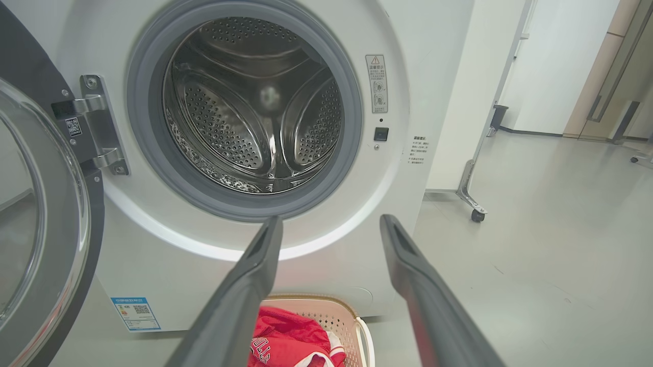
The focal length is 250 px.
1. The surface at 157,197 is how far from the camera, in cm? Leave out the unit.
38.1
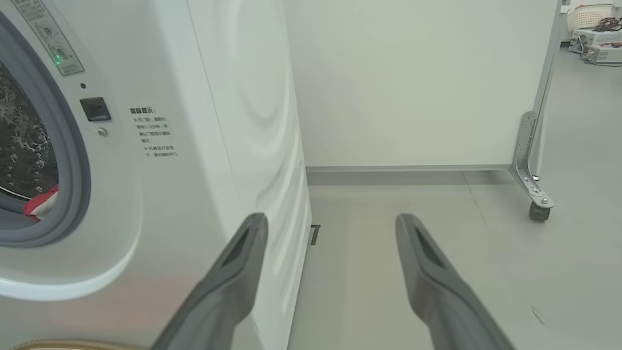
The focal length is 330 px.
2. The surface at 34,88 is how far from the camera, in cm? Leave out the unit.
29.0
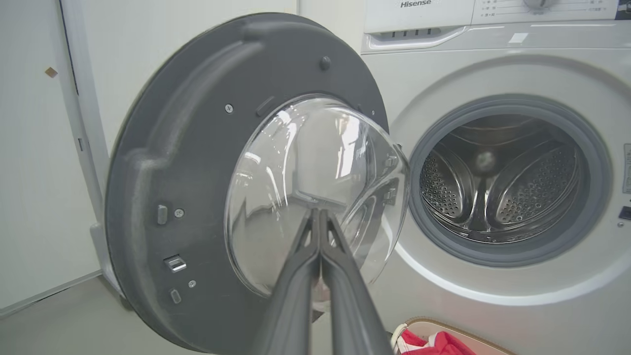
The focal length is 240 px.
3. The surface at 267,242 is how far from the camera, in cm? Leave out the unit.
24.3
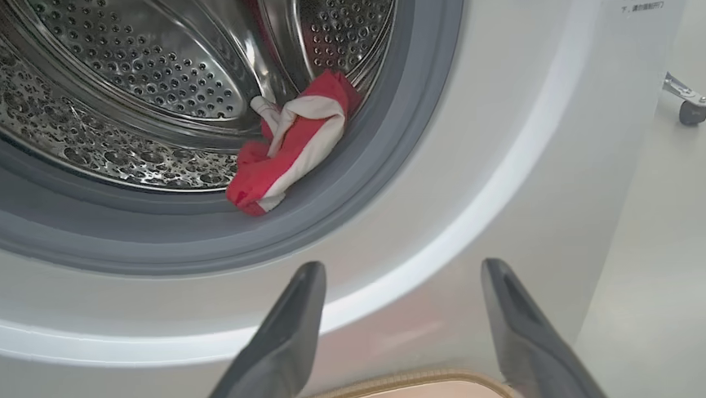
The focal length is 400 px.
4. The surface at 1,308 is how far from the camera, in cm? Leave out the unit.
26.6
